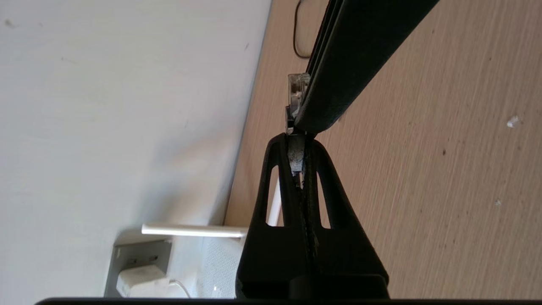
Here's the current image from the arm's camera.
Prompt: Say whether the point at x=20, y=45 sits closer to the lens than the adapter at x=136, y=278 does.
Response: Yes.

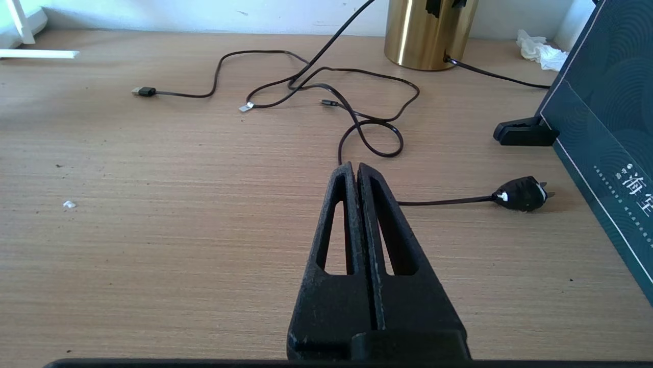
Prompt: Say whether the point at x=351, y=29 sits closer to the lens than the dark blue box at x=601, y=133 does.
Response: No.

